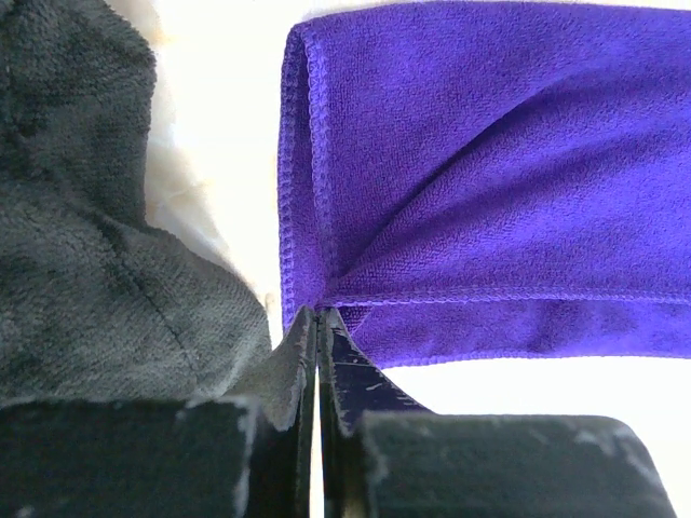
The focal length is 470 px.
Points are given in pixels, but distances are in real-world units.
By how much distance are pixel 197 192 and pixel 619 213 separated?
0.176 meters

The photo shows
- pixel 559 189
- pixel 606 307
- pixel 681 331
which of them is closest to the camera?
pixel 559 189

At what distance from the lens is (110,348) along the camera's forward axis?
12.9 cm

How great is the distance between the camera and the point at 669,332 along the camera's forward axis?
0.252 meters

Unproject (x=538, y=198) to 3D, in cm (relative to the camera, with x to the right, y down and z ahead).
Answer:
(7.6, -2.4, 19.0)

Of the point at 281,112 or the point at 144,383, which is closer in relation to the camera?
the point at 144,383

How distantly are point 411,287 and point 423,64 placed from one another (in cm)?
8.1

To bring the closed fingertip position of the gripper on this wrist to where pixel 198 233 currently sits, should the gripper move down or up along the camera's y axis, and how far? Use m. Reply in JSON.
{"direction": "up", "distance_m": 0.029}

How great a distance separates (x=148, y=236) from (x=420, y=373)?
0.500 ft

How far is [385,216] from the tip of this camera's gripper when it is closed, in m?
0.053

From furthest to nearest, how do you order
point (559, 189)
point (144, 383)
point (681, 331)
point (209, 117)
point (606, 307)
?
point (681, 331) → point (606, 307) → point (559, 189) → point (209, 117) → point (144, 383)

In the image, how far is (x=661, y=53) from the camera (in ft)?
0.621

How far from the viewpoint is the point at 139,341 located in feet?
0.452

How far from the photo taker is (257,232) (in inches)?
7.45

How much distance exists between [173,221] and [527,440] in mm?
169

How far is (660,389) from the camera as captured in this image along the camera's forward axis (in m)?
0.286

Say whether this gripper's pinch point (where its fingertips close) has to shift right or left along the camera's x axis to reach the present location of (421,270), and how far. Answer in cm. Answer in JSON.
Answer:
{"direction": "right", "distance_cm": 3.7}

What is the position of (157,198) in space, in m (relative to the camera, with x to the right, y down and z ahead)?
(-0.072, -0.023, 0.174)

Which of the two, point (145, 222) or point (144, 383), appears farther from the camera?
point (145, 222)

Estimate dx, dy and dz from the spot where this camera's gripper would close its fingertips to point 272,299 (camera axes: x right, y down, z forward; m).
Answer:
(-0.024, -0.001, 0.056)

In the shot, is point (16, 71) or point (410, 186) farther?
point (410, 186)

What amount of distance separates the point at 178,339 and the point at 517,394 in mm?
192

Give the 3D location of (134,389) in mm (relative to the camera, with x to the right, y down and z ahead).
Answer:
(-66, 41, 142)

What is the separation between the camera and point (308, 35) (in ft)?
0.505

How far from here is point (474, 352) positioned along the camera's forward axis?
0.236 metres

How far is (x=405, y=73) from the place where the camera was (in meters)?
0.169

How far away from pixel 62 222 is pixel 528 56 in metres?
0.167
